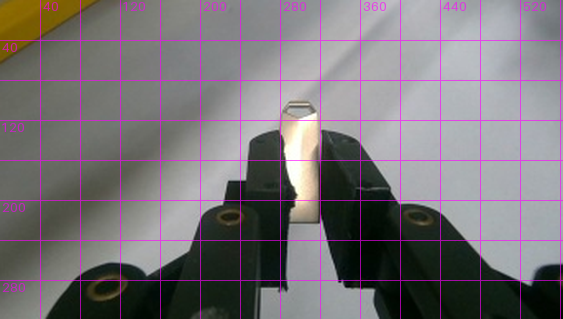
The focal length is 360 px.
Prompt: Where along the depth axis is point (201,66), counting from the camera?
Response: About 18.5cm from the camera.

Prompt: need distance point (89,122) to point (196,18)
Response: Around 8.1cm.

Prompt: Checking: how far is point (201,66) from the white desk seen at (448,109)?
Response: I'd say 15.5cm.

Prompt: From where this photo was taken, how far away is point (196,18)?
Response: Its depth is about 19.3cm.

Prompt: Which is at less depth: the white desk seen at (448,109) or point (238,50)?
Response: That would be point (238,50).

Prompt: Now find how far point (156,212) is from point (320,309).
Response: 8.7cm or so.

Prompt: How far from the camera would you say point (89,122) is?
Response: 15.8cm from the camera.

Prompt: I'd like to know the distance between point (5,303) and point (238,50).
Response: Estimated: 15.5cm.

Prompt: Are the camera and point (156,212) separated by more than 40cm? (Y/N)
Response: N

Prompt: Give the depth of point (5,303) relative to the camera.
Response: It's about 12.9cm away.

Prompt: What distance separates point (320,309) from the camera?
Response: The depth is 16.4cm.

